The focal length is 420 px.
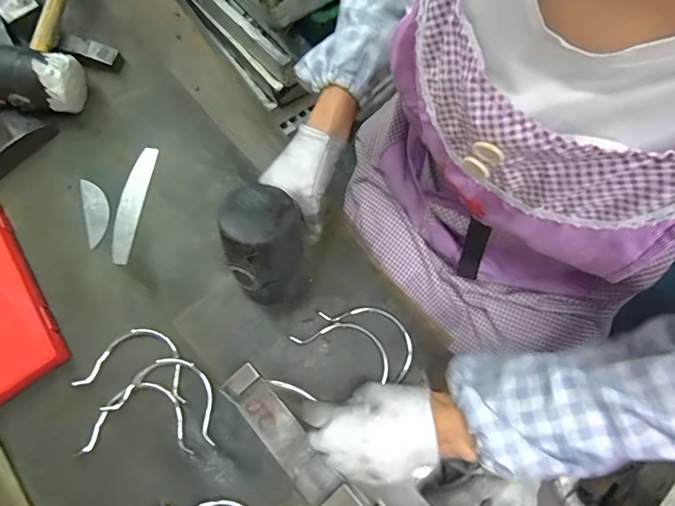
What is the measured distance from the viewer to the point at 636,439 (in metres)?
0.305

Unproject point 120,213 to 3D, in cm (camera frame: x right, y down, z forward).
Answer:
(-27.5, -4.9, 53.0)

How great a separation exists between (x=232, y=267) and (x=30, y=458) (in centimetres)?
30.8

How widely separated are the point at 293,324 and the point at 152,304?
0.167 meters

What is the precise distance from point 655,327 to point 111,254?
1.848 feet

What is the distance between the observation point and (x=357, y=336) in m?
0.474

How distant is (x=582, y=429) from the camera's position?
0.327 metres

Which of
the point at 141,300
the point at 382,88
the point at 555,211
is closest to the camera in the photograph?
the point at 555,211

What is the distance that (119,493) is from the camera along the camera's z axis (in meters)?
0.426

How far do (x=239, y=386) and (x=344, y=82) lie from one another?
0.322 meters

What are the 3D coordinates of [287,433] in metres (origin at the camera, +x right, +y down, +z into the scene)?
(-0.051, 0.184, 0.431)

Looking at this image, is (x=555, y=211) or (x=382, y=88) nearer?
(x=555, y=211)

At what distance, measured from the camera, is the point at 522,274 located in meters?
0.518

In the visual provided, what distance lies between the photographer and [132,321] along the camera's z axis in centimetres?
48.1

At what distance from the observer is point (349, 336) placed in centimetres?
47.4

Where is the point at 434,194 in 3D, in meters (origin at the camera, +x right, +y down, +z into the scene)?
(0.109, -0.066, 0.481)

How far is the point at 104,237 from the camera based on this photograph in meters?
0.522

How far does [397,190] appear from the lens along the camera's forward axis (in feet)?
1.798

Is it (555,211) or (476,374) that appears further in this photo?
(476,374)

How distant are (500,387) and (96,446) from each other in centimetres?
40.5

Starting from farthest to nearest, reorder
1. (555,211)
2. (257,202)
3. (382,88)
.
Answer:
(382,88) > (257,202) > (555,211)

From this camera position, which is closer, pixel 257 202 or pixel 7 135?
pixel 257 202

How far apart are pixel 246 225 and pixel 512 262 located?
1.098ft
